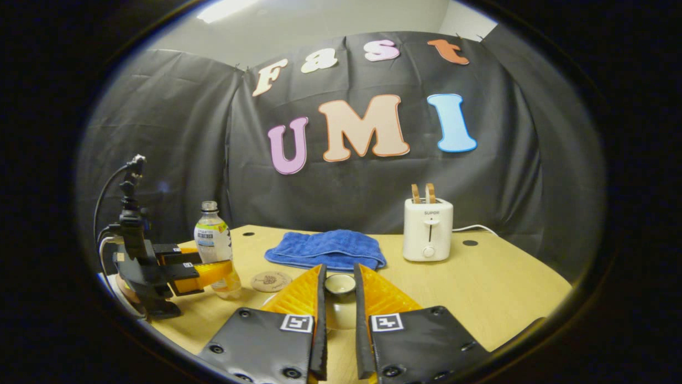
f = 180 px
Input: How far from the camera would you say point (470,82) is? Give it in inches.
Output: Approximately 19.5 inches.
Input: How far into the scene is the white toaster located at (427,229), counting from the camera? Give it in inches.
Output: Approximately 14.9 inches.
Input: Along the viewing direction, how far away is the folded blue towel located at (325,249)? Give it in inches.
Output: Approximately 17.4 inches.
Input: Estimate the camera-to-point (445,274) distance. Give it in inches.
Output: Approximately 12.3 inches.
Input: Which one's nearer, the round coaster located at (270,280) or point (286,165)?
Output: The round coaster located at (270,280).
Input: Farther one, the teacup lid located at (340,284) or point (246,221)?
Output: Point (246,221).
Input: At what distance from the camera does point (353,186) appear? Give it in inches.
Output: Approximately 30.0 inches.
